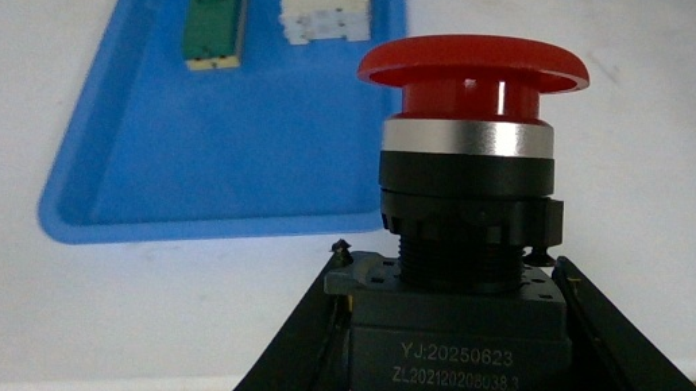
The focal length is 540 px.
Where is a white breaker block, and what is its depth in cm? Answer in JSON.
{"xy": [323, 7], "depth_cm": 47.4}
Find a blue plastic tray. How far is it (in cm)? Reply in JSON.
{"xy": [256, 148], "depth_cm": 43.3}
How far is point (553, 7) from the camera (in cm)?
51.4
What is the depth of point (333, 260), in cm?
9.2
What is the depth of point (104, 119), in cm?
44.2
